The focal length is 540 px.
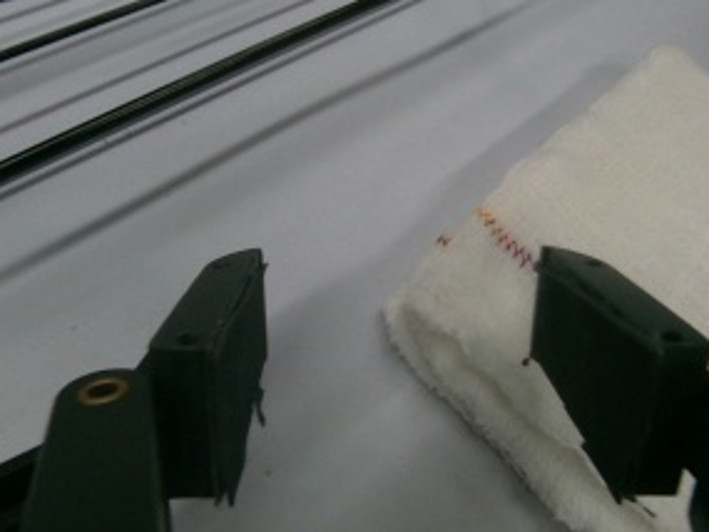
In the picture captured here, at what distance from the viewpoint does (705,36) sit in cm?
20.1

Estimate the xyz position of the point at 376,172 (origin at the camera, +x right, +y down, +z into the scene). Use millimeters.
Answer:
(6, -26, 149)

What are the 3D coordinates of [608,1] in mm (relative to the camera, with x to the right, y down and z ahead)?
(95, -99, 201)

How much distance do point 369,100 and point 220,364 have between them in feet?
0.367

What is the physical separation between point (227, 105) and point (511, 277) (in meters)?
0.090

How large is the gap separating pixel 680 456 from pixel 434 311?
5.5 centimetres

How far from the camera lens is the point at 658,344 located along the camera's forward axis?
66mm

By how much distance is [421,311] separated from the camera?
0.116 meters

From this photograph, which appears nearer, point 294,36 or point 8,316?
point 8,316

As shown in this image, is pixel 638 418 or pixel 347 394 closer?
pixel 638 418

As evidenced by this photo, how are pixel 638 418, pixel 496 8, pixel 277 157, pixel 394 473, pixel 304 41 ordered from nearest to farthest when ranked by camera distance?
pixel 638 418 → pixel 394 473 → pixel 277 157 → pixel 304 41 → pixel 496 8

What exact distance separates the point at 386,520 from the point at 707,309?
0.088 meters

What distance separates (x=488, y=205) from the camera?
12.8 cm

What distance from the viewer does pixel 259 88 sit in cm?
15.5

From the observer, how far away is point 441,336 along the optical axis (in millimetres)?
115

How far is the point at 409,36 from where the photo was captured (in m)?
0.175

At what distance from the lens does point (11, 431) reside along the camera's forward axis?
10.7cm

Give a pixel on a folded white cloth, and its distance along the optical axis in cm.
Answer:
(675, 222), 13.6 cm
